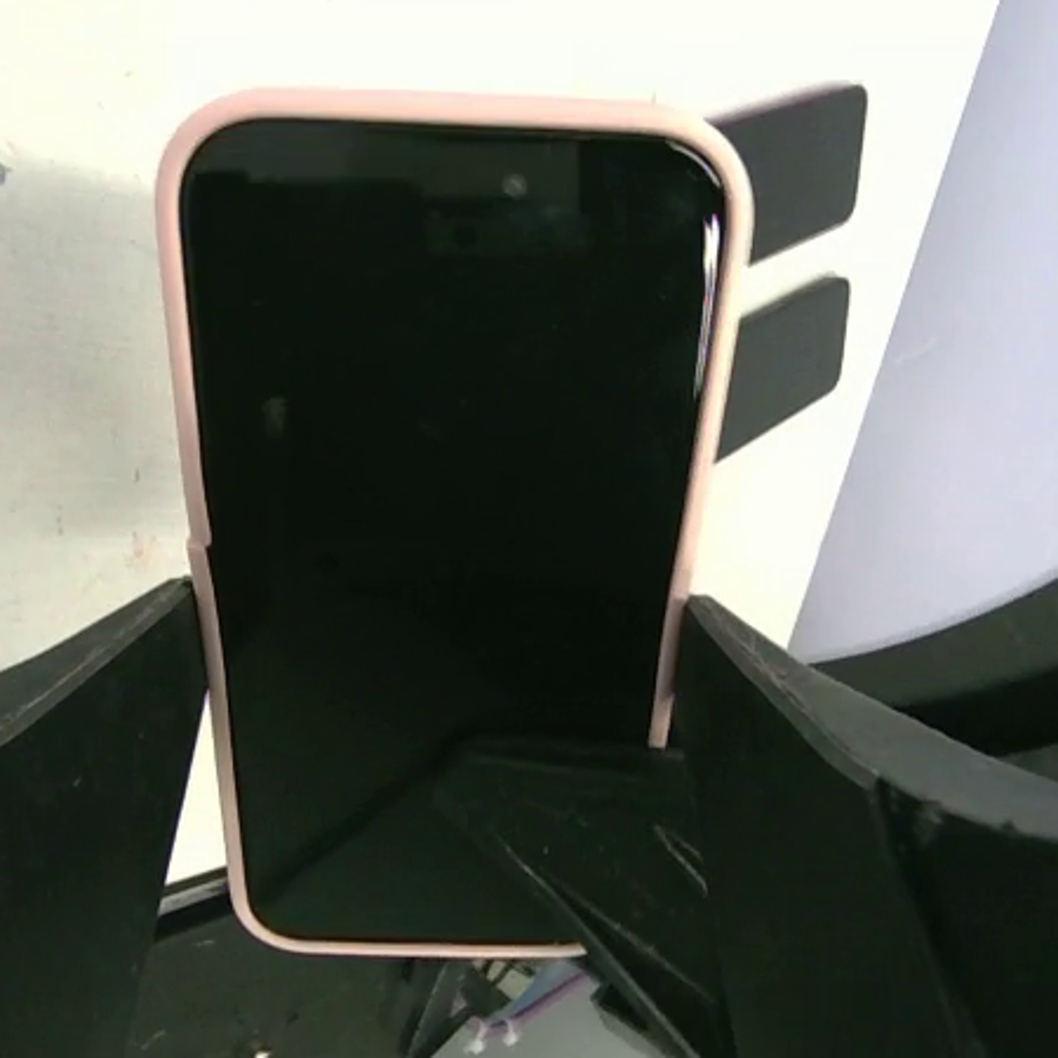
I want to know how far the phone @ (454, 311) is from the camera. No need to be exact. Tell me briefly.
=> I'd say 125 millimeters.
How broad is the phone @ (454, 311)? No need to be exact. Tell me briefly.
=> About 75 millimeters, judging by the image.
